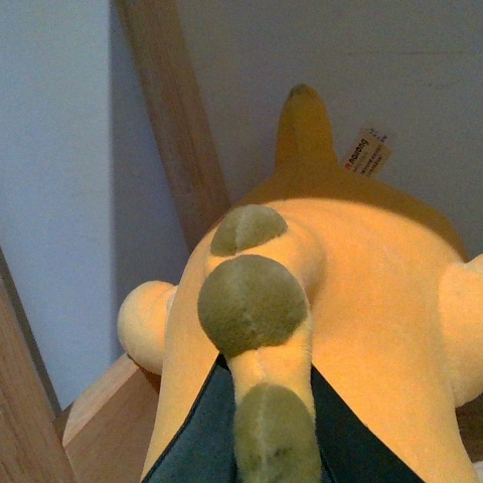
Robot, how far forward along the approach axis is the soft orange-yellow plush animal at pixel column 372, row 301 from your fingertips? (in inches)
0.6 inches
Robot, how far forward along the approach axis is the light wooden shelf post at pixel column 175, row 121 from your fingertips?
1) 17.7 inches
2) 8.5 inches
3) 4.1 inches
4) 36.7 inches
2
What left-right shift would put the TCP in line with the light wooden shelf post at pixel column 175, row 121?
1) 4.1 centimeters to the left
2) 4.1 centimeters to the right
1
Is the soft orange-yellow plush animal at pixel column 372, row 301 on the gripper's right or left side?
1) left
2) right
2
